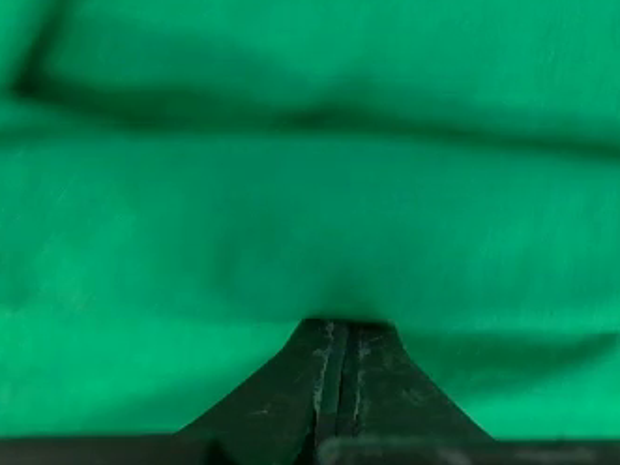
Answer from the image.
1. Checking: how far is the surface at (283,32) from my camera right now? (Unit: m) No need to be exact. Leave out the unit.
0.12
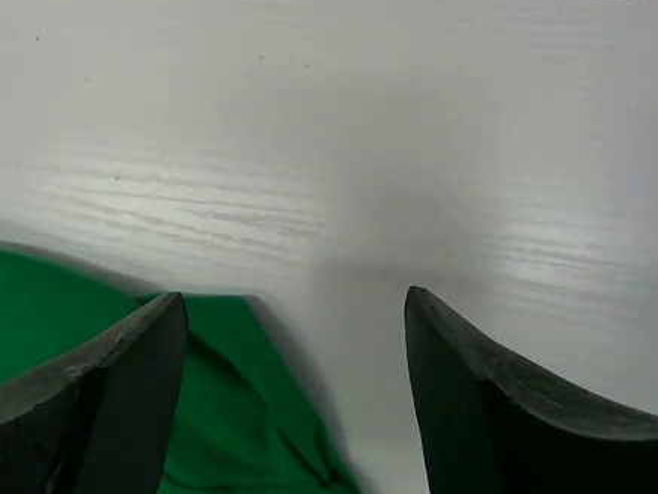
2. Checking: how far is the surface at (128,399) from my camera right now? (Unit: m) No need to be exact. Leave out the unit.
0.10
